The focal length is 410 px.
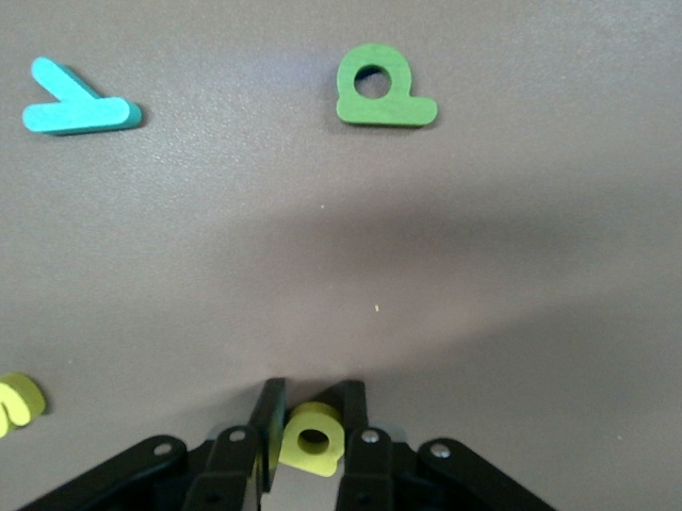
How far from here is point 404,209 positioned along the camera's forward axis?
0.474ft

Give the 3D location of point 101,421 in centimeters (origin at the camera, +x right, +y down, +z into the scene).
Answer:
(-9.4, 6.4, 15.9)

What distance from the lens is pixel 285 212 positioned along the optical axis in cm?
14.5

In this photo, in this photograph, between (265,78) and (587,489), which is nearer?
(265,78)

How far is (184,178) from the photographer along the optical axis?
0.143 metres

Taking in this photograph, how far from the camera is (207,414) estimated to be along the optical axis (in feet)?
0.519

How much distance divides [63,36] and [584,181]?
18.3cm

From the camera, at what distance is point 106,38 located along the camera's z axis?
0.445 feet

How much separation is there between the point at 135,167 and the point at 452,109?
11.1 centimetres

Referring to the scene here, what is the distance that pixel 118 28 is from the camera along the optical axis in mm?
135

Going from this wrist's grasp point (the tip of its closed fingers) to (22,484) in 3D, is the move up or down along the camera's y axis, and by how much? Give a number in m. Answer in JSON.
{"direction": "down", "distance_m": 0.031}

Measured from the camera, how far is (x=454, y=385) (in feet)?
0.510

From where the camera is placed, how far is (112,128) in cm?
13.7

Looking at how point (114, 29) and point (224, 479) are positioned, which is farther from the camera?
point (114, 29)

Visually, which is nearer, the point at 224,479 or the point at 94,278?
the point at 224,479

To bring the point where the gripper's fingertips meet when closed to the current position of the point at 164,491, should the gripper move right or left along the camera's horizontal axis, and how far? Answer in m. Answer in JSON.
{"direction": "left", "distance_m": 0.034}

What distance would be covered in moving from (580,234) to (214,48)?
0.464 ft

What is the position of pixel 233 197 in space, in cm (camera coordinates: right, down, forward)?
(-3.8, -2.1, 14.4)

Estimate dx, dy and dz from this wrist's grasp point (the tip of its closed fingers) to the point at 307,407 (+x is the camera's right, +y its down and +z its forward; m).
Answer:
(-0.003, -0.004, -0.011)

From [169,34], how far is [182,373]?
0.120 m

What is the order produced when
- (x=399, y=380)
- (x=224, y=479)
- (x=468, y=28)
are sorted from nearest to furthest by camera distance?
1. (x=224, y=479)
2. (x=468, y=28)
3. (x=399, y=380)

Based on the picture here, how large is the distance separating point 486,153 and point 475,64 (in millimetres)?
30

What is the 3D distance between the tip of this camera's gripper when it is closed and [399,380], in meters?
0.035

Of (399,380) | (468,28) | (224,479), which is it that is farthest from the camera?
(399,380)

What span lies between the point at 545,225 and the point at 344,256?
2.82 inches

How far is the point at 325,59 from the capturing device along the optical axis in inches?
5.37

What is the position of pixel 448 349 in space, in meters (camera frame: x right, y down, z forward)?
(0.039, 0.034, 0.153)
